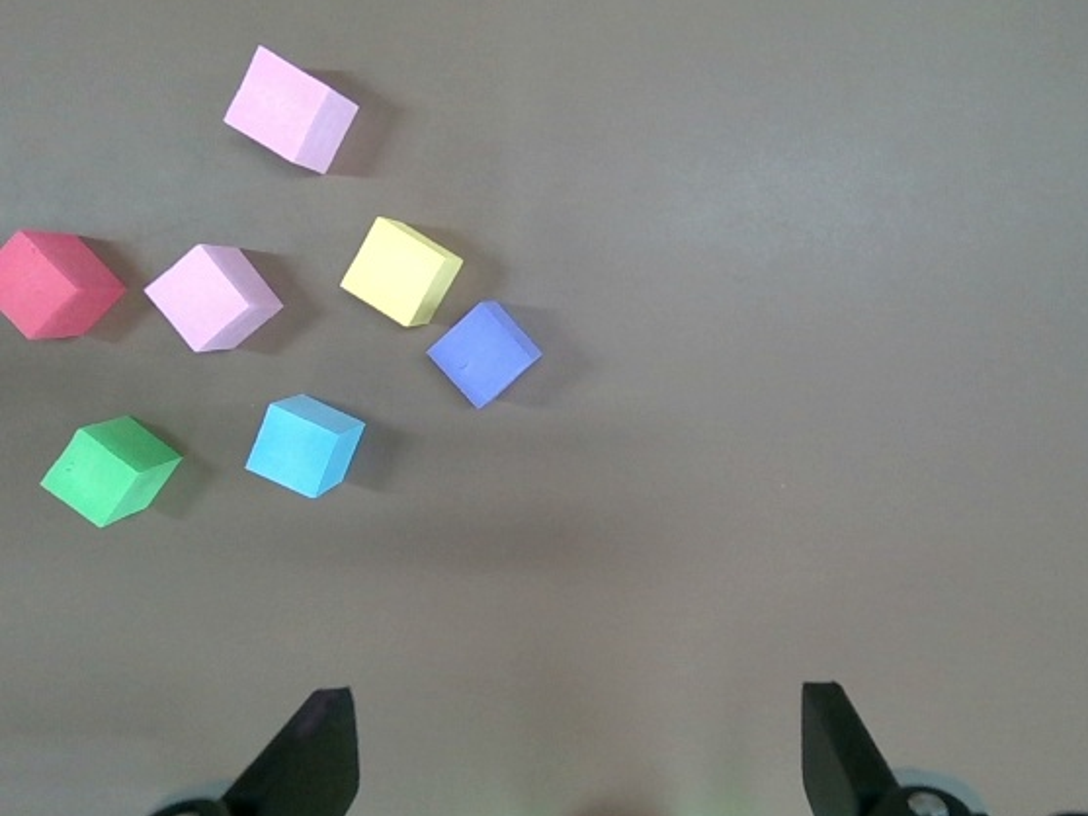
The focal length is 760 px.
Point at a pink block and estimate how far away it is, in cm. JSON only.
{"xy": [284, 108], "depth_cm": 56.0}
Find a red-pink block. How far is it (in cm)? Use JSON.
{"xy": [59, 287], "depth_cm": 58.6}
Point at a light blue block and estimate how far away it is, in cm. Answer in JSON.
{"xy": [305, 444], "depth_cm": 60.5}
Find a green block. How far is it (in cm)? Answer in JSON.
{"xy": [110, 473], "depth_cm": 61.0}
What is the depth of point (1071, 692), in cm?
68.3
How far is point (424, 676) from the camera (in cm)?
70.0
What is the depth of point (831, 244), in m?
0.622
